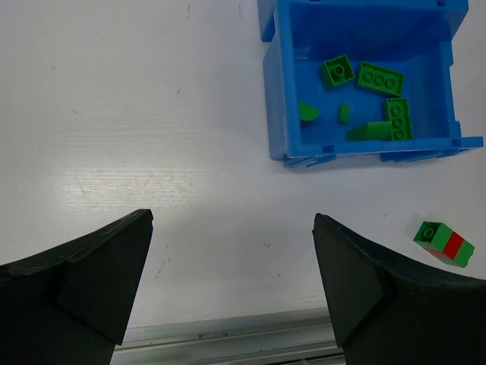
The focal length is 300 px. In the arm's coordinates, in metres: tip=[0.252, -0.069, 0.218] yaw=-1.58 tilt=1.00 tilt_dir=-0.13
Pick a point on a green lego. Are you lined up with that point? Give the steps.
Green lego: at (378, 79)
Where the gripper would land if lowered vertically: (206, 217)
Offset right in the image ≈ 0.221 m
Offset up in the image ≈ 0.182 m
Image right, in the arm's axes = (cos(yaw), sin(yaw)) = (cos(-1.58), sin(-1.58)) = (-0.009, -1.000)
Image up, in the arm's axes = (-sin(yaw), cos(yaw)) = (1.000, -0.009)
Move = offset right × image right + offset up × image up = 0.221 × (-0.009, -1.000) + 0.182 × (1.000, -0.009) = (0.180, -0.223) m
Target = tip + move = (0.252, -0.069) + (0.180, -0.223) = (0.432, -0.292) m
Length of the move = √(0.180² + (-0.223)²) = 0.287 m
Lined up (within 0.02 m)? 0.287 ≥ 0.02, so no
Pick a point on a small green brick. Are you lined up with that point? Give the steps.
Small green brick: at (433, 236)
Where the gripper would land if lowered vertically: (206, 217)
Offset right in the image ≈ 0.284 m
Offset up in the image ≈ -0.021 m
Image right, in the arm's axes = (cos(yaw), sin(yaw)) = (cos(-1.58), sin(-1.58)) = (-0.009, -1.000)
Image up, in the arm's axes = (-sin(yaw), cos(yaw)) = (1.000, -0.009)
Move = offset right × image right + offset up × image up = 0.284 × (-0.009, -1.000) + (-0.021) × (1.000, -0.009) = (-0.024, -0.284) m
Target = tip + move = (0.252, -0.069) + (-0.024, -0.284) = (0.228, -0.353) m
Length of the move = √((-0.024)² + (-0.284)²) = 0.285 m
Lined up (within 0.02 m)? 0.285 ≥ 0.02, so no
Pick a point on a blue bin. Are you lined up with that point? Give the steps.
Blue bin: at (405, 37)
Where the gripper would land if lowered vertically: (206, 217)
Offset right in the image ≈ 0.222 m
Offset up in the image ≈ 0.209 m
Image right, in the arm's axes = (cos(yaw), sin(yaw)) = (cos(-1.58), sin(-1.58)) = (-0.009, -1.000)
Image up, in the arm's axes = (-sin(yaw), cos(yaw)) = (1.000, -0.009)
Move = offset right × image right + offset up × image up = 0.222 × (-0.009, -1.000) + 0.209 × (1.000, -0.009) = (0.207, -0.224) m
Target = tip + move = (0.252, -0.069) + (0.207, -0.224) = (0.459, -0.293) m
Length of the move = √(0.207² + (-0.224)²) = 0.305 m
Lined up (within 0.02 m)? 0.305 ≥ 0.02, so no
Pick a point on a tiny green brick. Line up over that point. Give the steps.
Tiny green brick: at (345, 109)
Where the gripper would land if lowered vertically: (206, 217)
Offset right in the image ≈ 0.171 m
Offset up in the image ≈ 0.137 m
Image right, in the arm's axes = (cos(yaw), sin(yaw)) = (cos(-1.58), sin(-1.58)) = (-0.009, -1.000)
Image up, in the arm's axes = (-sin(yaw), cos(yaw)) = (1.000, -0.009)
Move = offset right × image right + offset up × image up = 0.171 × (-0.009, -1.000) + 0.137 × (1.000, -0.009) = (0.135, -0.172) m
Target = tip + move = (0.252, -0.069) + (0.135, -0.172) = (0.387, -0.241) m
Length of the move = √(0.135² + (-0.172)²) = 0.219 m
Lined up before moving (within 0.02 m)? 0.219 ≥ 0.02, so no
